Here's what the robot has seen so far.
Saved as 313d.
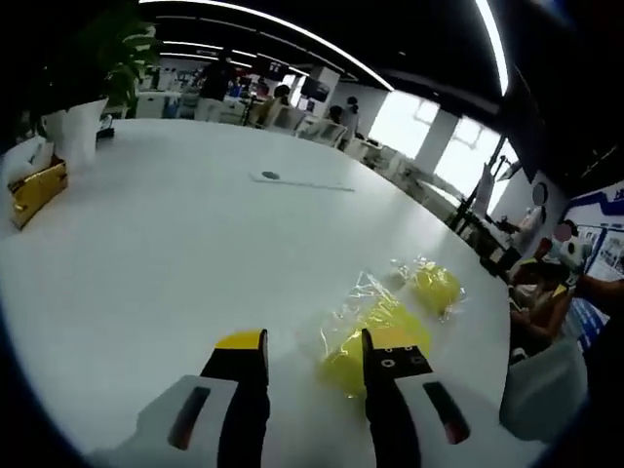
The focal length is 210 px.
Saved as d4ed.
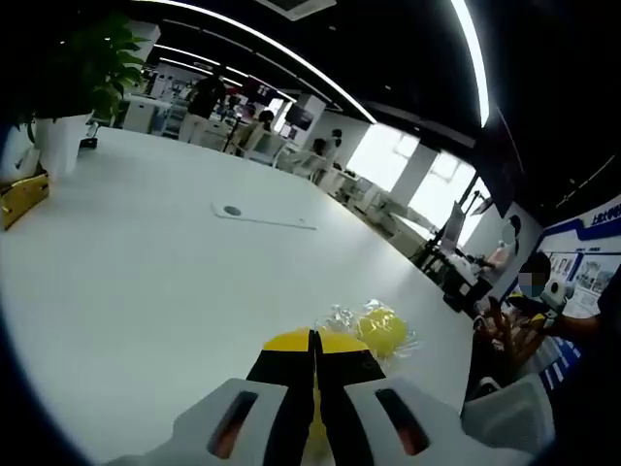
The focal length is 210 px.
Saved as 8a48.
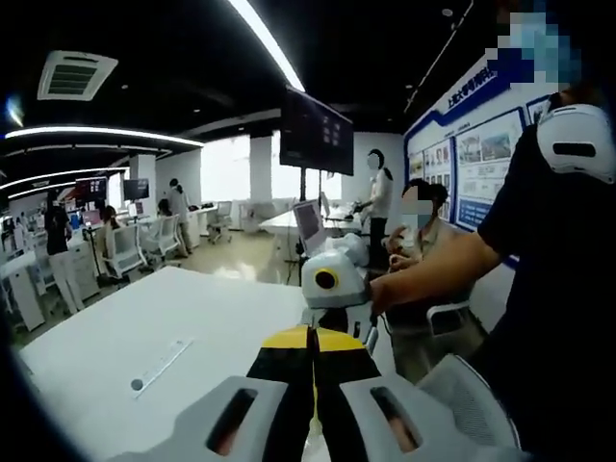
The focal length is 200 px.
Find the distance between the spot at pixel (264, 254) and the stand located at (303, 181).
It comes to 287.1 centimeters.
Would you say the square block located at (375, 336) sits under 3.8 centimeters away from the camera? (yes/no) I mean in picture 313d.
no
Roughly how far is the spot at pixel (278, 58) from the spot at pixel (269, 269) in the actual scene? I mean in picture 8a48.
Roughly 284.3 centimeters in a straight line.
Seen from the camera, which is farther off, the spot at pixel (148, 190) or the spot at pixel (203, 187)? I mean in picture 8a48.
It would be the spot at pixel (203, 187).
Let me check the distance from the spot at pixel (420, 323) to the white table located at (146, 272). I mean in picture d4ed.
Looks like 52.2 centimeters.
